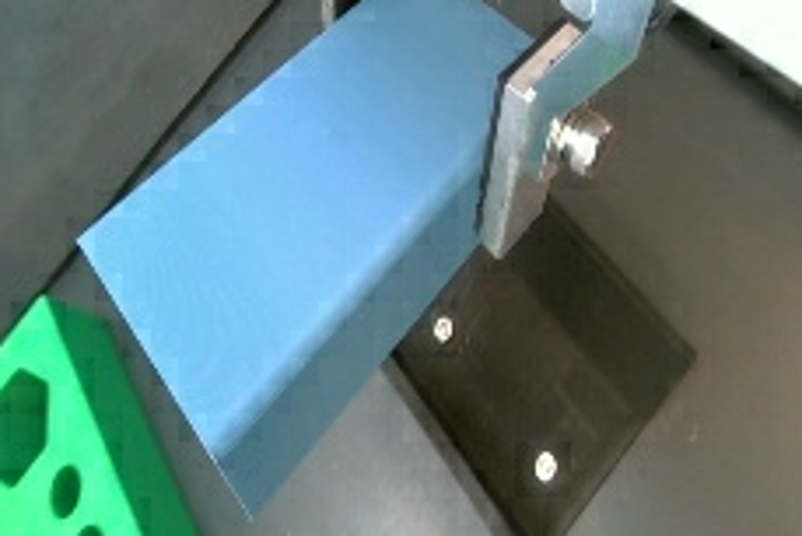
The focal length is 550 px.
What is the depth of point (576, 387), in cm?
28.3
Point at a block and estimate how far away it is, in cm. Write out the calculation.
Location: (267, 271)
Endpoints: (165, 379), (514, 30)
Span in the image = √((514 - 165)² + (379 - 30)²) = 494 px
Real span ≈ 10.9 cm
Distance from the camera = focal length × real span / span in the image = 550 × 10.9 / 494 = 12.1 cm
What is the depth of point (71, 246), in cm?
40.5
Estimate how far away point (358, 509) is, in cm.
30.6
